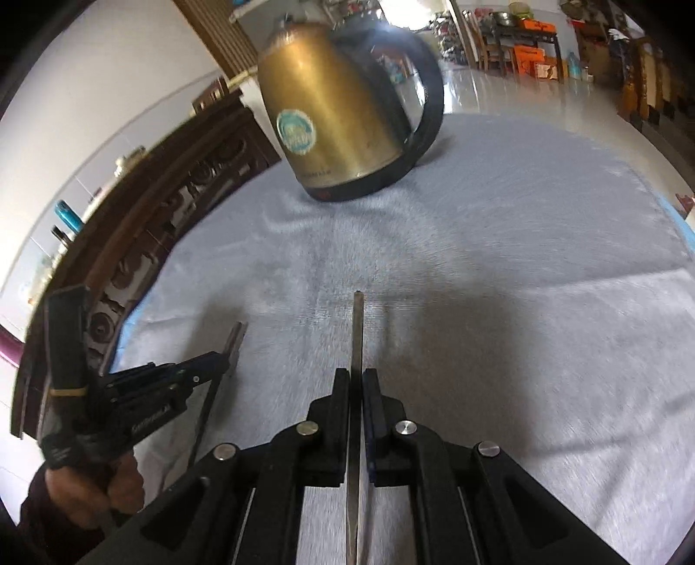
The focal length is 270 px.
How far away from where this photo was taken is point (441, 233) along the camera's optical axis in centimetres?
21.4

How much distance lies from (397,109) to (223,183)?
1.780 feet

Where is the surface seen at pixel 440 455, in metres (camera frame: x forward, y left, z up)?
(0.063, -0.025, -0.041)

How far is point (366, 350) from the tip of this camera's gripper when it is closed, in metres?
0.057

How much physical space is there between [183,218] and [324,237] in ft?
1.447

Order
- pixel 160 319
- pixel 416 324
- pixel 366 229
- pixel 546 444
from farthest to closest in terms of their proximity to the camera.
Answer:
pixel 160 319, pixel 366 229, pixel 416 324, pixel 546 444

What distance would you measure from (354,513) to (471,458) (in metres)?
0.072

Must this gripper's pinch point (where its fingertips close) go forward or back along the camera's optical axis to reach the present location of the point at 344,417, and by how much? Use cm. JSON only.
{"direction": "back", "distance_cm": 4.2}

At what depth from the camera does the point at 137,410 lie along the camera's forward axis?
0.368 feet

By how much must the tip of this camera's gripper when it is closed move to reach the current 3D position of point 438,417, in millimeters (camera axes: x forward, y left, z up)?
(13, -50, -29)

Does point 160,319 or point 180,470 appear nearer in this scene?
point 180,470

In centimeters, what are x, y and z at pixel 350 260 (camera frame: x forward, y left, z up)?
(23.6, 0.1, 4.1)

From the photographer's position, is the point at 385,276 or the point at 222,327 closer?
the point at 385,276

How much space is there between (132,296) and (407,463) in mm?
567

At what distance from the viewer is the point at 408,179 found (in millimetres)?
271

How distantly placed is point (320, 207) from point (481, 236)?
0.189 m

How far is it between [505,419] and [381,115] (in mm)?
279

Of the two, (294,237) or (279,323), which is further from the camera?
(294,237)

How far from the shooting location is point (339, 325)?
204 millimetres

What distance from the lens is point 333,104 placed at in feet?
0.659

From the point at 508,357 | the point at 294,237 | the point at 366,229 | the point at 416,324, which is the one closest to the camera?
the point at 508,357

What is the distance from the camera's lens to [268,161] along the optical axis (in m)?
0.724

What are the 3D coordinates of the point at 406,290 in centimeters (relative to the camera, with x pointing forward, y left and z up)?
(19.8, -4.1, 1.2)

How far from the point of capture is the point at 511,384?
0.440 feet

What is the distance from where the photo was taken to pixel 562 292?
0.478 ft

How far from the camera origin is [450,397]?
0.480 feet

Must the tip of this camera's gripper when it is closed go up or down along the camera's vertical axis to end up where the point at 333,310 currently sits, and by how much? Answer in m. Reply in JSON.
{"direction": "up", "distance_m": 0.033}
